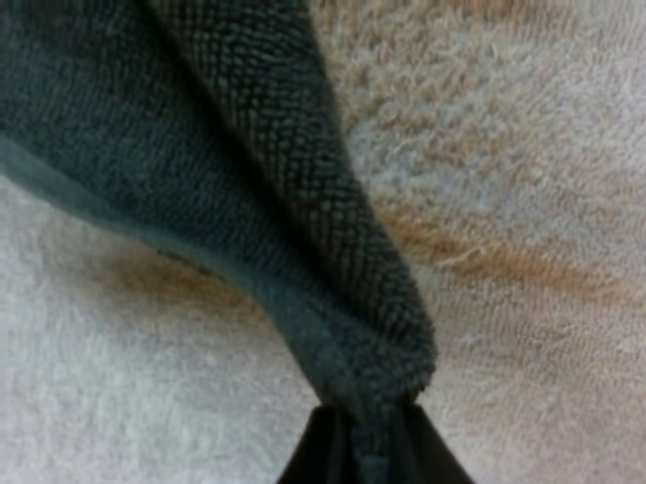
Q1. Estimate the true distance between pixel (49, 184) and the bunched towel at (252, 192). (Unit: mm) Roughly is fine. Return JSON.
A1. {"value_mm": 46}

Q2. depth of the bunched towel at (252, 192)
(Unit: mm) Roughly is fine. Return JSON.
A2. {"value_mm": 126}

Q3. How far does pixel (342, 291) lie from the point of view of this shot in mm? Roughly is fine. Return JSON.
A3. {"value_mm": 119}

Q4. Give me the depth of pixel (235, 47). (Unit: mm) Roughly is fine. Return JSON.
A4. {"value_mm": 115}

Q5. How far from the camera would you say pixel (49, 184) is in mm? Roughly is fine. Return JSON.
A5. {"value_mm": 135}

Q6. How far back from the lens is pixel (18, 91) in mm? Roughly is fine. Return JSON.
A6. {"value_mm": 130}

